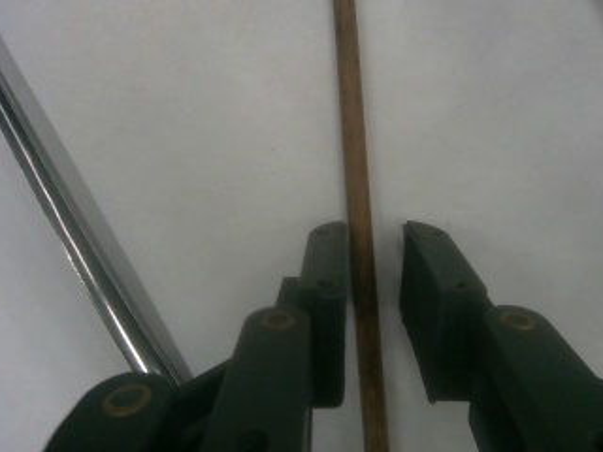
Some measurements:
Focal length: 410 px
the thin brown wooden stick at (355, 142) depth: 4.3 inches
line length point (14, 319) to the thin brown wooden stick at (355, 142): 4.3 inches
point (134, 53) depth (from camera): 4.6 inches
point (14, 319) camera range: 4.9 inches
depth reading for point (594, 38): 4.0 inches
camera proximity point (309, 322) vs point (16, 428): Point (309, 322)
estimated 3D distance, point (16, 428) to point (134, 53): 4.4 inches
